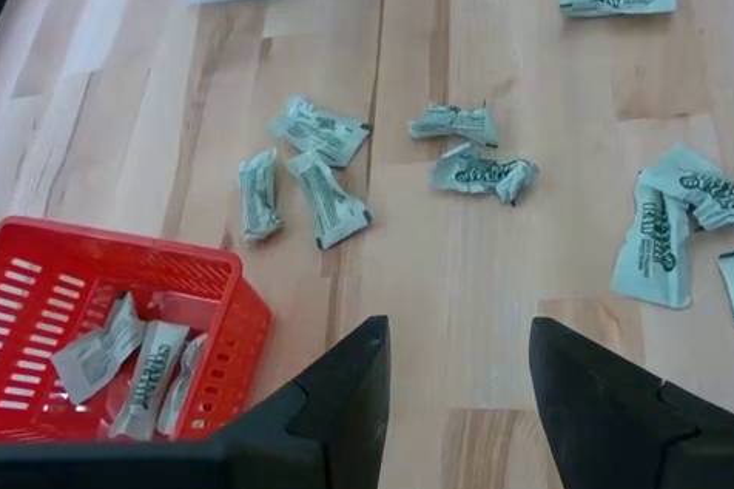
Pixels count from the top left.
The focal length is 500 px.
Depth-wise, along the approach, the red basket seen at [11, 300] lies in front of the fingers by 13.6 cm.
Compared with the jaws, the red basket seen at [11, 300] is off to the left.
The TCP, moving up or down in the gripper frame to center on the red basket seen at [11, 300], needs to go 5.7 cm down.
